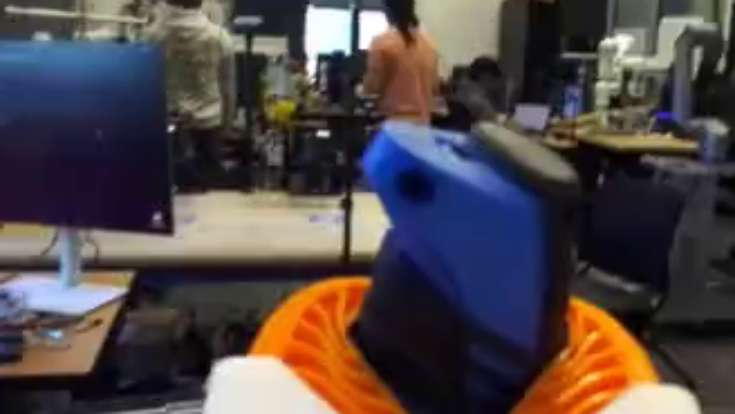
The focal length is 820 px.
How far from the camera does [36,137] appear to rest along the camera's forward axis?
1.736 meters

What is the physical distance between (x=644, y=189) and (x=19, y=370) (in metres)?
2.203

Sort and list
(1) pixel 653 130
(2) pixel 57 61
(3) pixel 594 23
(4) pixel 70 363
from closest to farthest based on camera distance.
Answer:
1. (4) pixel 70 363
2. (2) pixel 57 61
3. (1) pixel 653 130
4. (3) pixel 594 23

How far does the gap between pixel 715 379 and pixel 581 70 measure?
294.3 cm

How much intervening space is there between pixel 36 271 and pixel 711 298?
3.540m

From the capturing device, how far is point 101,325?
161.1 cm

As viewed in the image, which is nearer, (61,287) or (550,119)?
(61,287)

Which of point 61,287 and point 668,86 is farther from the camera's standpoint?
point 668,86

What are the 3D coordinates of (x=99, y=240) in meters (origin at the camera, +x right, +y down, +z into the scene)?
(-0.701, 0.091, 2.236)

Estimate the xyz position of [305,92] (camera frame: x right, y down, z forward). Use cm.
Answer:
(-37.5, -71.2, 519.7)

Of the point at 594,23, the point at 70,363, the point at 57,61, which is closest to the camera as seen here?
the point at 70,363

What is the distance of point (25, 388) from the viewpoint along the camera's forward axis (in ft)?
4.471

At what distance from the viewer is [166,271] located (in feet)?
7.055

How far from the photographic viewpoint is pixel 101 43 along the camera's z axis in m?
1.650

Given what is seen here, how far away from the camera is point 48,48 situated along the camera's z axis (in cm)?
167.9

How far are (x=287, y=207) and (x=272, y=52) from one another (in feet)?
8.847

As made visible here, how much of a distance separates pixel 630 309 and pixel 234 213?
1.485m

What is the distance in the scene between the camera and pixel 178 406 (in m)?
0.299

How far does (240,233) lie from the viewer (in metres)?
2.426

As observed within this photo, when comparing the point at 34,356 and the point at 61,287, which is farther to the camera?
the point at 61,287

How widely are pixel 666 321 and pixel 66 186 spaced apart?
3.236 metres

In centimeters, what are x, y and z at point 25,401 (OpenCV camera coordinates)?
(-58.3, 33.7, 145.7)

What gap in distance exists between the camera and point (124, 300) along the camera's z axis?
1.780 meters
